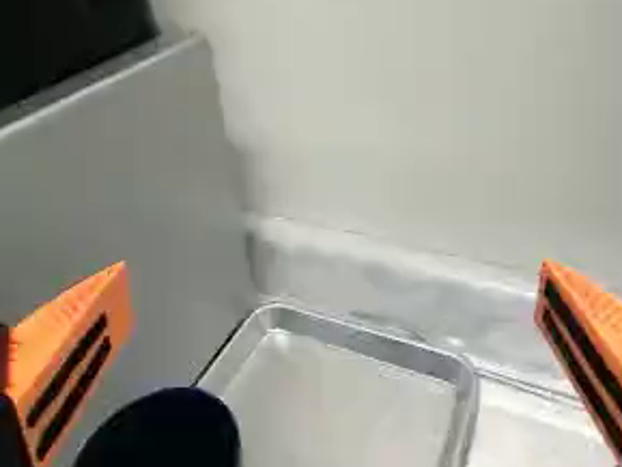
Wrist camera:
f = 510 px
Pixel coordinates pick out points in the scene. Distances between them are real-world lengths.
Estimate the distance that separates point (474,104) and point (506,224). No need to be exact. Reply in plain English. roughly 12cm
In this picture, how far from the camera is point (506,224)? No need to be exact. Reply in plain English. Somewhere near 46cm.
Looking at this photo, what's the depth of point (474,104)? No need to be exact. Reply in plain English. About 40cm.
